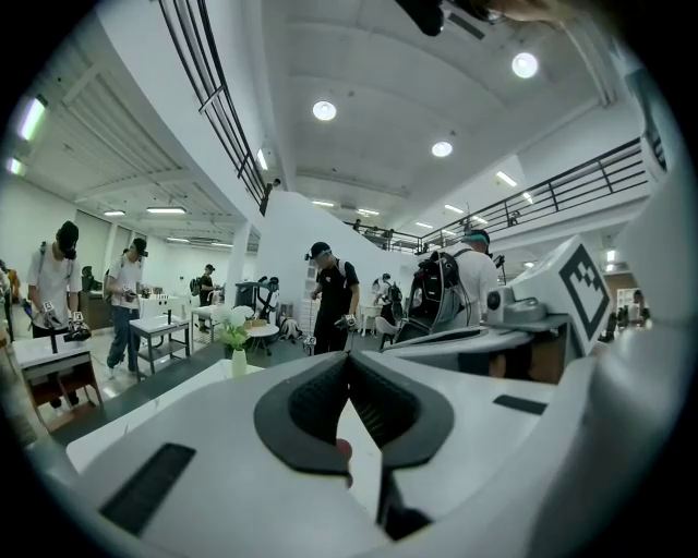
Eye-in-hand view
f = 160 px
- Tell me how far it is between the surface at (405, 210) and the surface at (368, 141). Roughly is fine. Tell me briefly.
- That's roughly 10 ft.
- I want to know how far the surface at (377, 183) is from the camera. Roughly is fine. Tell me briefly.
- 18 ft, roughly.
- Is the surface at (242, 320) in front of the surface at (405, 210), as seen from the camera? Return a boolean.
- True
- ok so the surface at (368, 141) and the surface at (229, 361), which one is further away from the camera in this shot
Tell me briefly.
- I'd go with the surface at (368, 141).
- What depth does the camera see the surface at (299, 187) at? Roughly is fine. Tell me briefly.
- Close to 18 ft.
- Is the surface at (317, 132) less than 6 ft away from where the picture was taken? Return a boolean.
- False
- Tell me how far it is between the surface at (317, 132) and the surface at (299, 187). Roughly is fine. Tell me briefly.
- Looks like 7 ft.
